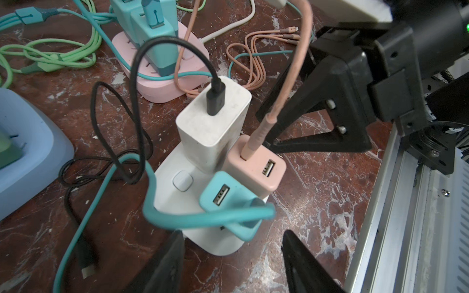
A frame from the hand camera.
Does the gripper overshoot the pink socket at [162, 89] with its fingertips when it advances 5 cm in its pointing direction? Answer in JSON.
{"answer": false}
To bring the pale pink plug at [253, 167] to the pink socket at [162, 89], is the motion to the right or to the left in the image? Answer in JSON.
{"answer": "left"}
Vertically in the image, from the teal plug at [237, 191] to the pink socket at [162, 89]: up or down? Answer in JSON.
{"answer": "up"}
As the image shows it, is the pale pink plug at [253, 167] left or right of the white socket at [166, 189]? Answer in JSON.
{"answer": "right"}
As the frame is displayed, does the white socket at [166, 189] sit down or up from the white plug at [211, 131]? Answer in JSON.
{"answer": "down"}
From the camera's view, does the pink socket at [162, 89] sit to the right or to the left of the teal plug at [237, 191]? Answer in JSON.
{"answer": "left"}
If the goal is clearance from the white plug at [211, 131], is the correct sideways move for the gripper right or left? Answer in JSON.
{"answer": "right"}
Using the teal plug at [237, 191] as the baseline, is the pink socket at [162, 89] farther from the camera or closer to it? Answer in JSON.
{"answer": "farther"}
